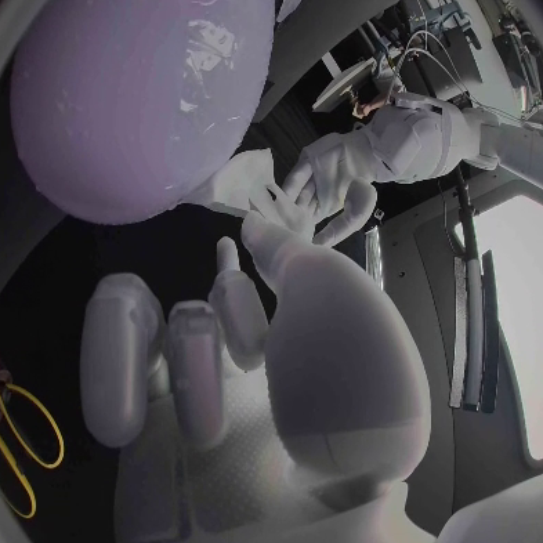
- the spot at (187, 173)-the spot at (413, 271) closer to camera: The spot at (187, 173)
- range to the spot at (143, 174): 7 cm
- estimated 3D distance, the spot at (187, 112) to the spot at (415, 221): 361 cm
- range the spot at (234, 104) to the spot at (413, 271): 275 cm
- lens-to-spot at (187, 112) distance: 6 cm
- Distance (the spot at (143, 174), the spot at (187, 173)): 2 cm
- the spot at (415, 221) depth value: 259 cm
